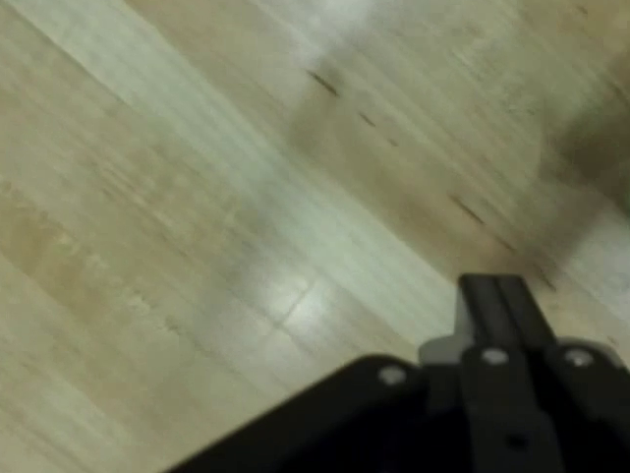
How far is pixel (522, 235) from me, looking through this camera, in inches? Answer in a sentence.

From where the picture was taken, pixel (522, 235) is about 8.9 inches away.

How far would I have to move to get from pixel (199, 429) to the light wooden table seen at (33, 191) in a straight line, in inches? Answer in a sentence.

In the real scene, pixel (199, 429) and the light wooden table seen at (33, 191) are separated by 4.2 inches, point to point.

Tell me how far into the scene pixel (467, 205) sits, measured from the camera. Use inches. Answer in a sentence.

From the lens, pixel (467, 205) is about 8.9 inches away.

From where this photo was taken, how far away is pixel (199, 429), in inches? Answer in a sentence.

The camera sees pixel (199, 429) at a depth of 11.0 inches.

